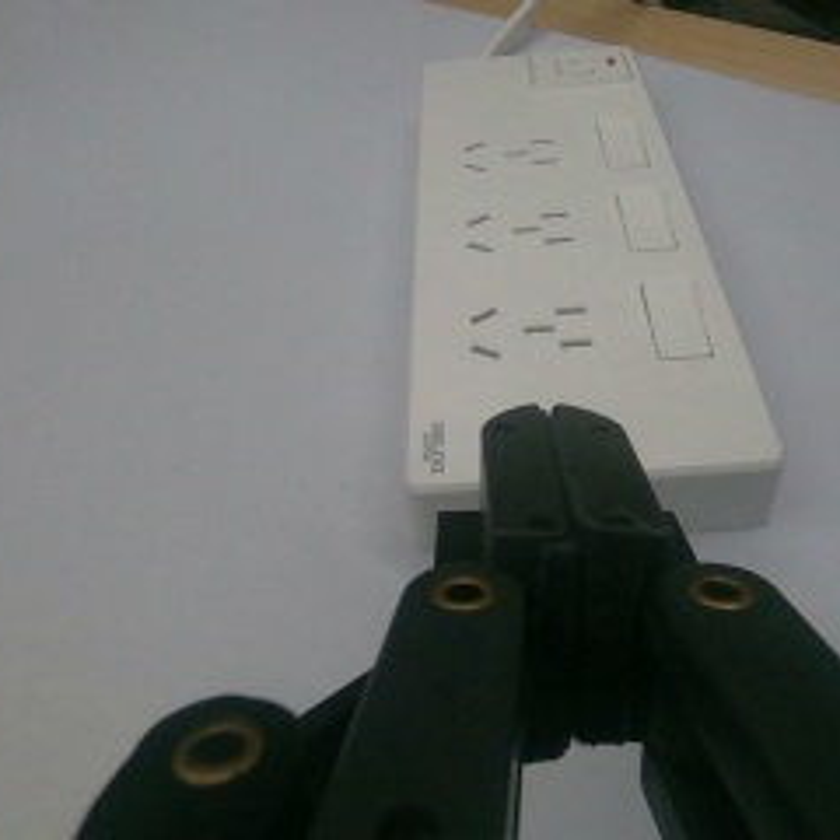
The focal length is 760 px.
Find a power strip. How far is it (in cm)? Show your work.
Location: (572, 306)
Opposite edges: (414, 297), (719, 286)
Size in pixels = √((719 - 414)² + (297 - 286)²) = 305 px
Real size ≈ 8.2 cm
Distance from the camera = focal length · real size / size in pixels = 760 · 8.2 / 305 = 20.4 cm
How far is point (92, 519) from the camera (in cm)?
19.7
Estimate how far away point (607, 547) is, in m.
0.075
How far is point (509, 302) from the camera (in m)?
0.206
